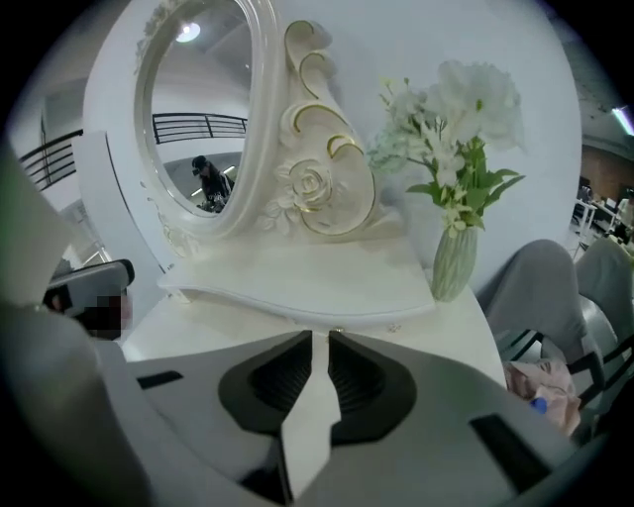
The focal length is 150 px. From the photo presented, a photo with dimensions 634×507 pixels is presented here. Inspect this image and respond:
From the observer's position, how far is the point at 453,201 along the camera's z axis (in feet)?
0.35

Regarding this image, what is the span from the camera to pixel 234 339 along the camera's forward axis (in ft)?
0.78

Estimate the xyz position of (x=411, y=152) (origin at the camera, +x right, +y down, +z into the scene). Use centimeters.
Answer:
(7.1, -8.0, 9.1)

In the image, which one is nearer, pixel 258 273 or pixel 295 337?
pixel 295 337

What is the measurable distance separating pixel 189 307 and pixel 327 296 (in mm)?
448

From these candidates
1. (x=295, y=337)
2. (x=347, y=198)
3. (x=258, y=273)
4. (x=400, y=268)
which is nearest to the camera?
(x=295, y=337)

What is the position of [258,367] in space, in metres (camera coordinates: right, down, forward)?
(-0.025, 0.047, 0.051)

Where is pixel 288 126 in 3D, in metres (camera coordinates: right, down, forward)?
(-0.038, -0.163, 0.152)

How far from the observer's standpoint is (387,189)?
0.574 feet

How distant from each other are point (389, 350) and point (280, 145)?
24.1 cm

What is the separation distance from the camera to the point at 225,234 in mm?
291

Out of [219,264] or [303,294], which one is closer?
[303,294]

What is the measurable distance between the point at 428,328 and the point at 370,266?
0.13 meters

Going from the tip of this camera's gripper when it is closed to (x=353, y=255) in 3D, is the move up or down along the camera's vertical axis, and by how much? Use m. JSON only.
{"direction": "up", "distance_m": 0.052}

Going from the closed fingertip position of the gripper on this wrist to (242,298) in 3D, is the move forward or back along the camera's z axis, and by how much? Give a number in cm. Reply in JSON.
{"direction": "forward", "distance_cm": 8.0}

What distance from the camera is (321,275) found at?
185 mm

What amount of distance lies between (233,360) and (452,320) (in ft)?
0.87

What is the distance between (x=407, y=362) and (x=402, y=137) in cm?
14.5

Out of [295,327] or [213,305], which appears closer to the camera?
[295,327]

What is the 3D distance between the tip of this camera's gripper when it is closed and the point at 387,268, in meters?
0.11

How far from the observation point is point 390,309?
0.396ft

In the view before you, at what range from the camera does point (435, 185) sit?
0.376 feet

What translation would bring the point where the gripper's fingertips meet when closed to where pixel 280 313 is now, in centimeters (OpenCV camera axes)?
(-3.5, 1.0, 4.9)

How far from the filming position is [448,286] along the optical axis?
17.0 cm

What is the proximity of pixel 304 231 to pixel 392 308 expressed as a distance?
0.17 meters

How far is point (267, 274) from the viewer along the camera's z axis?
220 mm

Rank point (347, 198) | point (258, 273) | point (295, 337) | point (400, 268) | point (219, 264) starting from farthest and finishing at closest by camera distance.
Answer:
point (219, 264), point (258, 273), point (347, 198), point (400, 268), point (295, 337)
